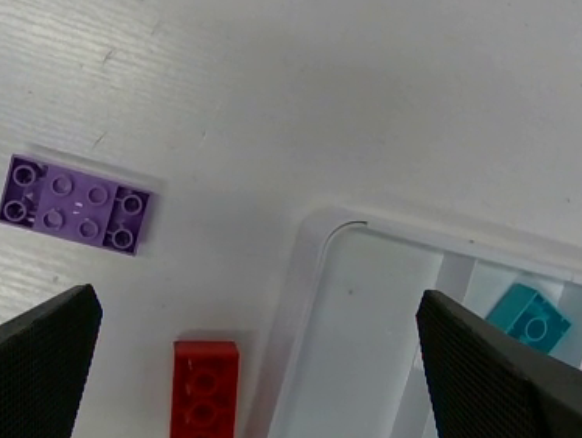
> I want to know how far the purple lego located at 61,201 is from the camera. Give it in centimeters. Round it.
Its depth is about 27 centimeters.
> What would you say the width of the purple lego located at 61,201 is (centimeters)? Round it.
About 3 centimeters, judging by the image.
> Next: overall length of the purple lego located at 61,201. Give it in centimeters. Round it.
I'd put the purple lego located at 61,201 at 6 centimeters.
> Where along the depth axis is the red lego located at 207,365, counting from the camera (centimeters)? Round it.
Its depth is about 30 centimeters.
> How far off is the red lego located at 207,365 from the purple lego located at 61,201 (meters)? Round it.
Around 0.10 meters, point to point.
